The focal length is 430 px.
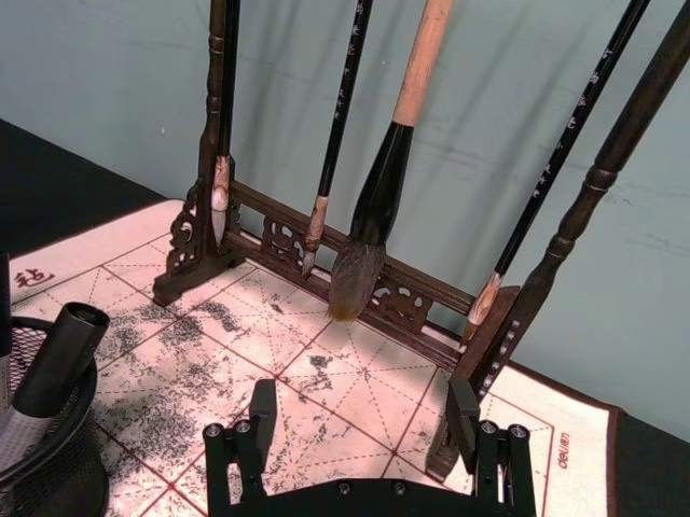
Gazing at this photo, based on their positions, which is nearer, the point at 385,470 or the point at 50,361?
the point at 50,361

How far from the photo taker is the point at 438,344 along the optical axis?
0.297 meters

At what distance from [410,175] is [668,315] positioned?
23.1 cm

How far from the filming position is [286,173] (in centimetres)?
42.4

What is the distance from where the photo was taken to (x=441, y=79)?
328mm

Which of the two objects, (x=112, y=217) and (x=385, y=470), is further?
(x=112, y=217)

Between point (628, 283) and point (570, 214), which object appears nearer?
point (570, 214)

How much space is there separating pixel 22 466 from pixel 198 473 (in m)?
0.119

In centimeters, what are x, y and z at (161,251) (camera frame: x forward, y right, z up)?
(40.8, -17.5, 0.7)

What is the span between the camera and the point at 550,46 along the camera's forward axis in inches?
11.46

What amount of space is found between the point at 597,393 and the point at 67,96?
2.151ft

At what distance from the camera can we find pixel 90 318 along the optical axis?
0.546 feet

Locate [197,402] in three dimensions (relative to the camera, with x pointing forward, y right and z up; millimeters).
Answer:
(285, -98, -97)

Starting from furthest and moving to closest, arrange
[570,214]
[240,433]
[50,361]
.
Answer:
[570,214], [50,361], [240,433]

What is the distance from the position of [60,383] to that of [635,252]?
372 mm

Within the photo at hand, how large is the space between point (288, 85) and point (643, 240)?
0.316 metres

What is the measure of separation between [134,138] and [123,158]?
36mm

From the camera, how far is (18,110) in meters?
0.555

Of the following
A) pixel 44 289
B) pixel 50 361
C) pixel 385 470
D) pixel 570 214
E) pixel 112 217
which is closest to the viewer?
pixel 50 361

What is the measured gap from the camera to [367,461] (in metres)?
0.275

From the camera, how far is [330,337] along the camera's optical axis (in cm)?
36.1

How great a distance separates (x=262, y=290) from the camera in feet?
1.291

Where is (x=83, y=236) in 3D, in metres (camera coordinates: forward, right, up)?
(0.402, -0.247, 0.021)
